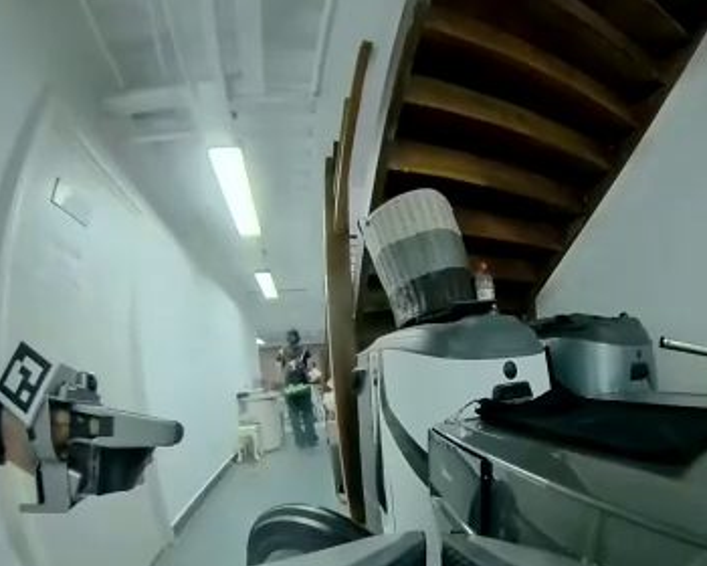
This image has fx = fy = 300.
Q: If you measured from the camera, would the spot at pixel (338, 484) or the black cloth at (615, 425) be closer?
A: black cloth at (615, 425)
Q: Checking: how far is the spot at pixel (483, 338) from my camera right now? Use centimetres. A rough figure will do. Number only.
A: 77
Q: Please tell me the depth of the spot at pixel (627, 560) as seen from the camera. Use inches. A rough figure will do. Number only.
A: 3
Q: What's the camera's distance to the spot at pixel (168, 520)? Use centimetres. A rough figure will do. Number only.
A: 148
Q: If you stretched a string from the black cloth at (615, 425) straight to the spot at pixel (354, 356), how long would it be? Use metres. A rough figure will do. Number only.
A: 1.57
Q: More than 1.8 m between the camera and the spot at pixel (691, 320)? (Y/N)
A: N.
